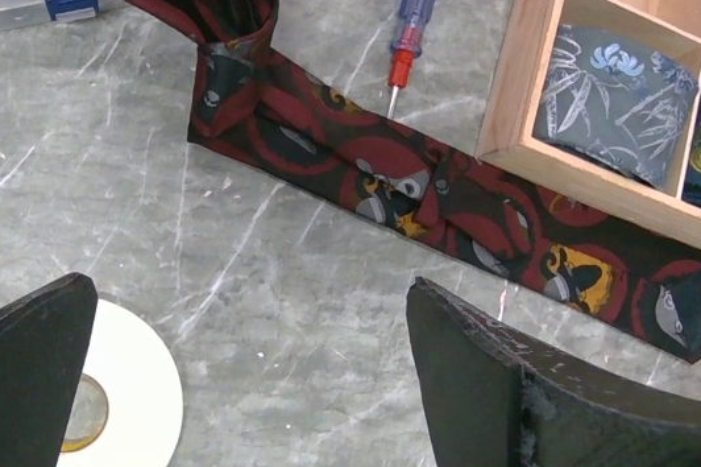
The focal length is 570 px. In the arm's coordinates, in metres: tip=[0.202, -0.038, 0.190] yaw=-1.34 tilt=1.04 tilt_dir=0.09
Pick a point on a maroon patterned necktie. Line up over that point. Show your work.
Maroon patterned necktie: pixel (274, 119)
Where the gripper would land: (185, 291)
Offset right in the picture ≈ 0.049 m
Offset up in the picture ≈ 0.102 m
Picture right, in the arm's axes = (cos(yaw), sin(yaw)) = (cos(-1.34), sin(-1.34)) = (0.229, -0.973)
Picture up, in the arm's axes = (-sin(yaw), cos(yaw)) = (0.973, 0.229)
Move = offset right · picture right + offset up · picture up = 0.049 · (0.229, -0.973) + 0.102 · (0.973, 0.229) = (0.110, -0.024) m
Goal = tip + move = (0.202, -0.038) + (0.110, -0.024) = (0.312, -0.062) m
Length of the move = √(0.110² + (-0.024)²) = 0.113 m
Lined up before the move (within 0.02 m)? 0.113 ≥ 0.02, so no
